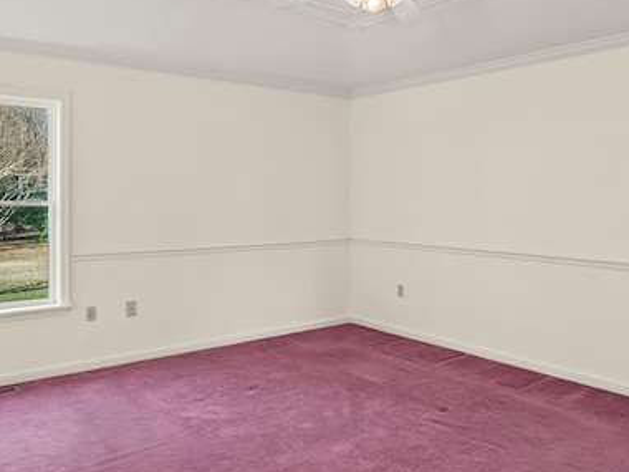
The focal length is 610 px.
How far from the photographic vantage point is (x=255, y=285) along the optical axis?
5.54 metres

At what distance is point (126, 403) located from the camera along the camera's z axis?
3949 millimetres

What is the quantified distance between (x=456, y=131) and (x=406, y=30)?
1208 mm

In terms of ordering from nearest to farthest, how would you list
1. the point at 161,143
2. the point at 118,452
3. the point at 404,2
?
the point at 404,2, the point at 118,452, the point at 161,143

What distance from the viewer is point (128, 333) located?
191 inches

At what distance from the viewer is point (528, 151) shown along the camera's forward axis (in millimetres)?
4549

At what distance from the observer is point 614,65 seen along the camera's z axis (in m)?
3.99

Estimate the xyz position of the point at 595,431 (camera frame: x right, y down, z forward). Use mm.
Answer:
(1581, 1097, 3422)

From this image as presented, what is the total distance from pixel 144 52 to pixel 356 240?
274 centimetres

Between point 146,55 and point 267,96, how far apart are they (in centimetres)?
125

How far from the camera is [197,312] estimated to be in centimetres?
519

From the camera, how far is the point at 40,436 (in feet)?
11.3

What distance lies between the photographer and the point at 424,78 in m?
5.25

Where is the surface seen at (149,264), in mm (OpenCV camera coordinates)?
(-1299, 218, 4929)

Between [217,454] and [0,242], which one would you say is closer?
[217,454]

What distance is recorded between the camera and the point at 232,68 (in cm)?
507

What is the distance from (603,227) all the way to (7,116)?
167 inches

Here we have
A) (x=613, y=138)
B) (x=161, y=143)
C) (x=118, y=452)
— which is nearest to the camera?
(x=118, y=452)

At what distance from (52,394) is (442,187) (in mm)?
3365

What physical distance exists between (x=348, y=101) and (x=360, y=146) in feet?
1.59

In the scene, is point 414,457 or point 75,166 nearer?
point 414,457

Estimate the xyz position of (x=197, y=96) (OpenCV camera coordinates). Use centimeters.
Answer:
(-97, -116, 510)
